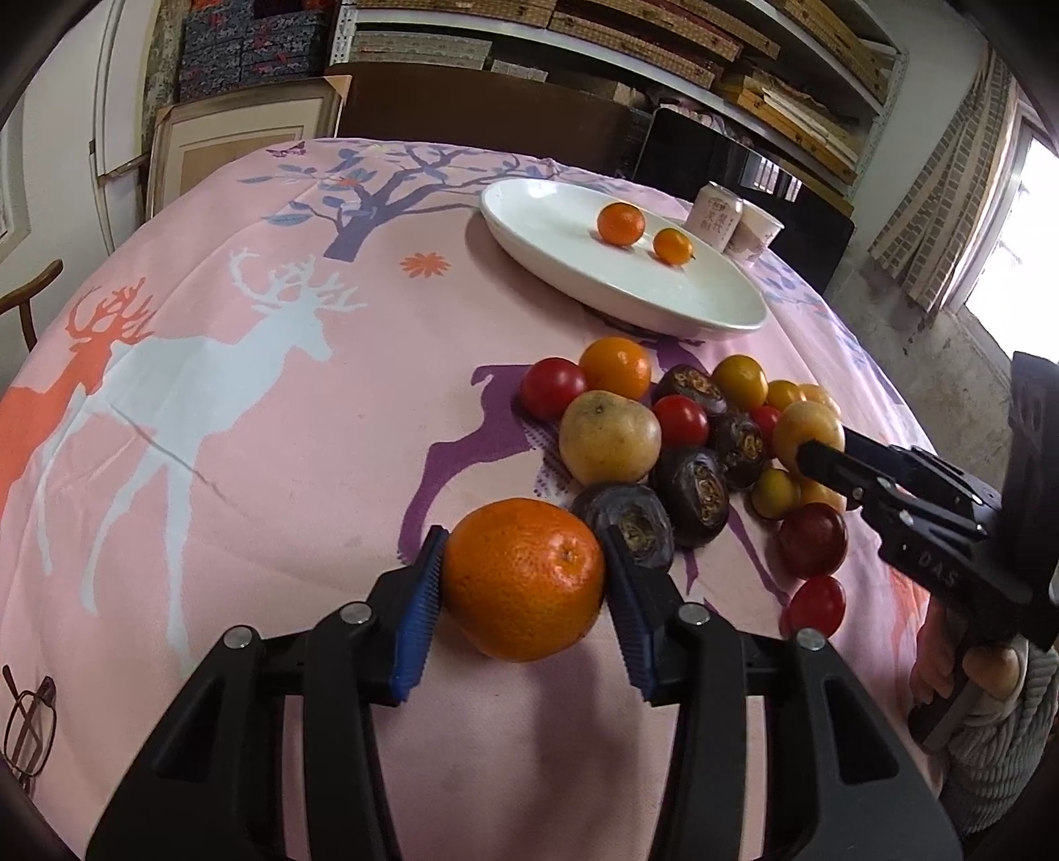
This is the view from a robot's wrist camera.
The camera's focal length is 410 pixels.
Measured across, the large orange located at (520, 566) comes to 41 millimetres.
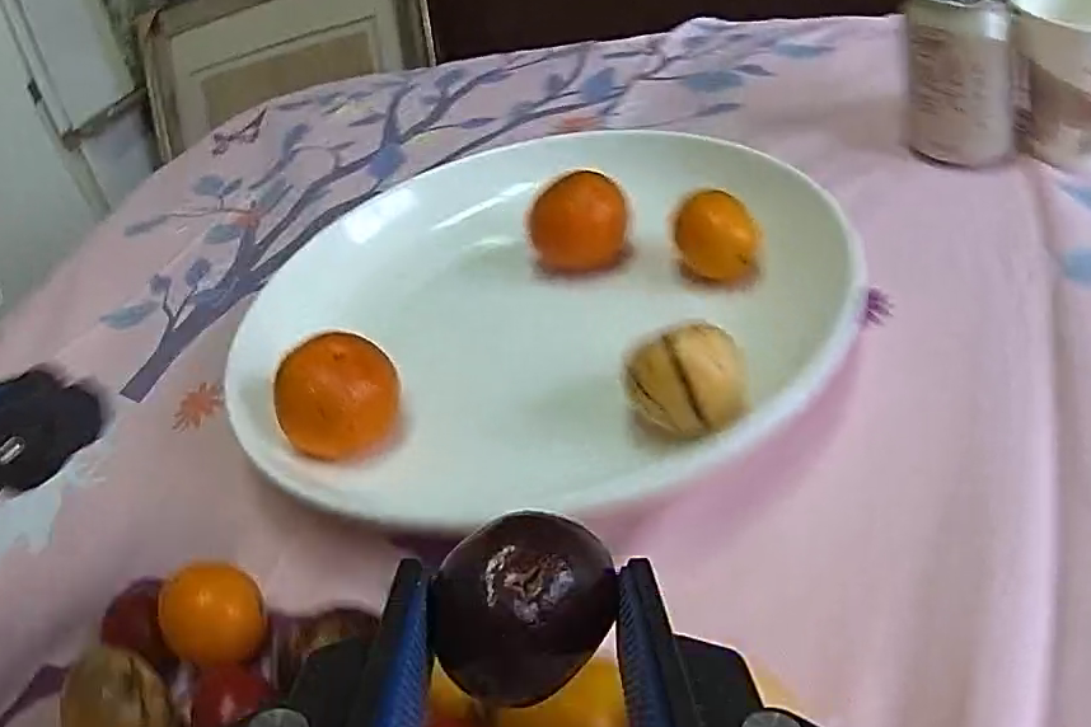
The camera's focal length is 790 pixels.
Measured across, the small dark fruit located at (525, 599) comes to 32 millimetres.
